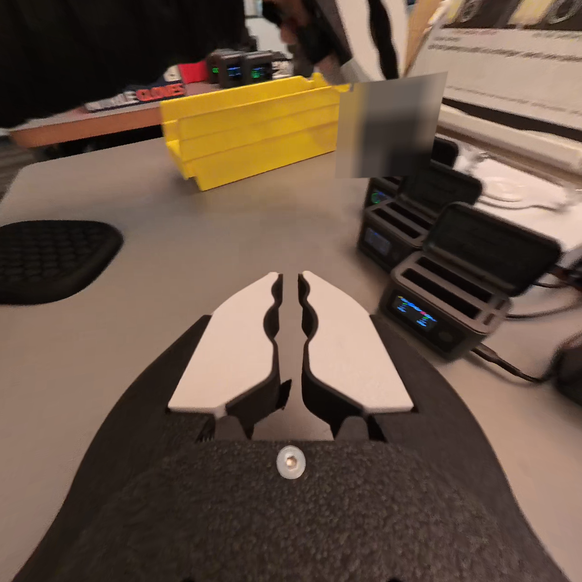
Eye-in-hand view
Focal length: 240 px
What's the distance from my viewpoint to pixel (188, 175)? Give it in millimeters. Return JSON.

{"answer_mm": 361}

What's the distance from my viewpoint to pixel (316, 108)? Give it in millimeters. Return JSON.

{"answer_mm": 388}

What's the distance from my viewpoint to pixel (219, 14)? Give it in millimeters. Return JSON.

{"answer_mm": 210}

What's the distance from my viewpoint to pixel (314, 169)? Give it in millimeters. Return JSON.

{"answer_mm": 426}

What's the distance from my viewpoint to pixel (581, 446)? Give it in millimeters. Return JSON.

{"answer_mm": 156}

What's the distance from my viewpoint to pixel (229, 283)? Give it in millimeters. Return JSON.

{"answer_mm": 262}

